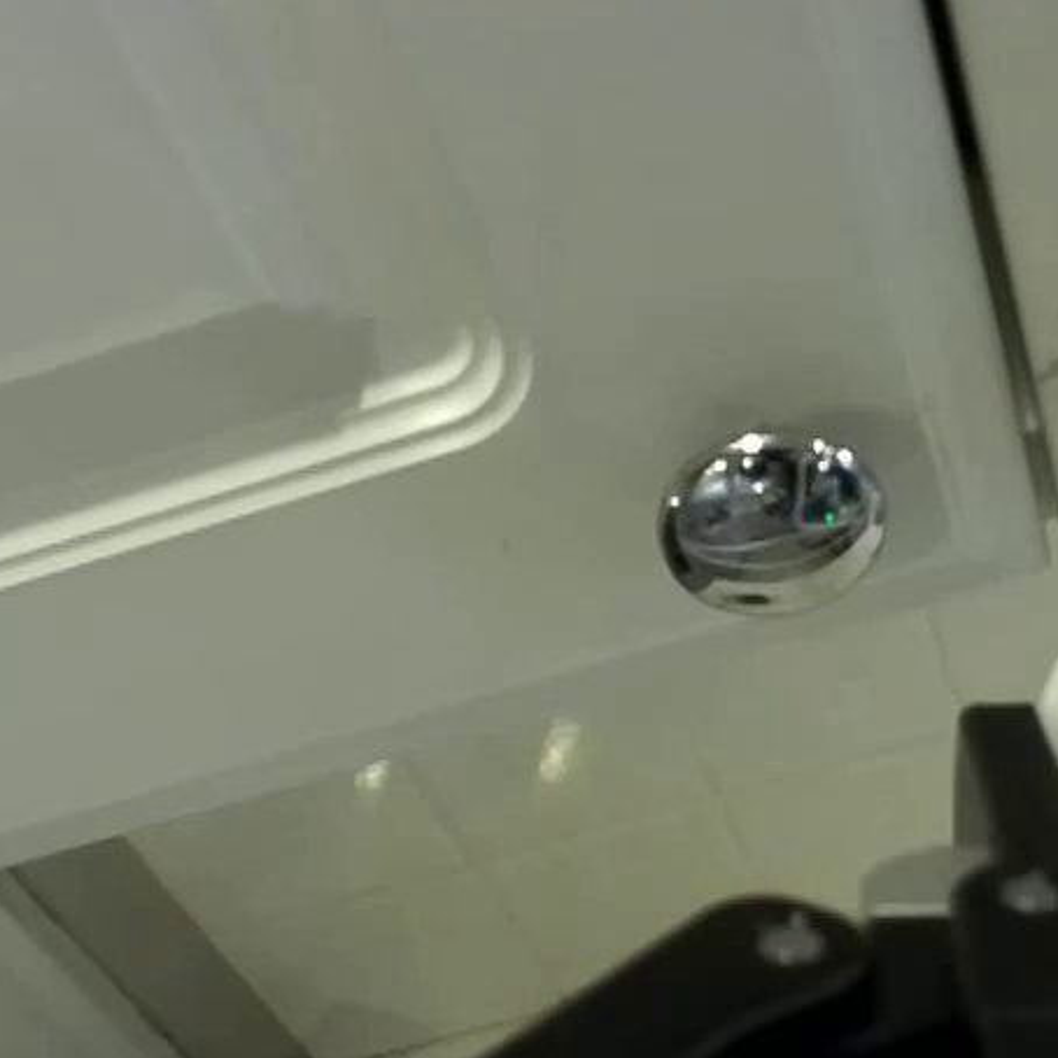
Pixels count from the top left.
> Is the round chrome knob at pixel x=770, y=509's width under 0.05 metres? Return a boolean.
true
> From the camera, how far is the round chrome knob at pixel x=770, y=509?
The camera is 0.231 metres from the round chrome knob at pixel x=770, y=509.
